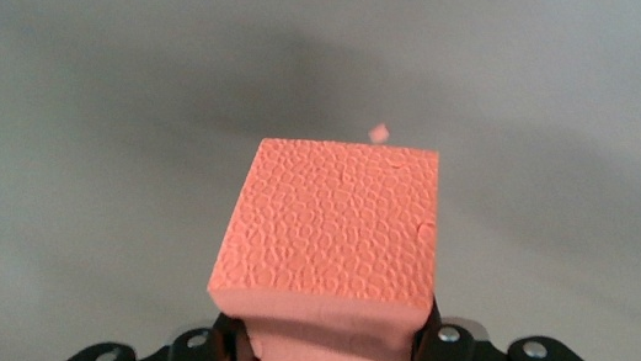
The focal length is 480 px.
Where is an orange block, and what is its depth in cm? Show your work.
Location: (324, 266)
Endpoints: (217, 261), (433, 284)
Size in pixels = √((433 − 217)² + (284 − 261)²) = 217 px
Physical size ≈ 5.8 cm
Depth = focal length × physical size ÷ size in pixels = 480 × 5.8 ÷ 217 = 12.8 cm
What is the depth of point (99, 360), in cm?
10.5
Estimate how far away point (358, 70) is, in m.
0.305
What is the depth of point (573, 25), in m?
0.264
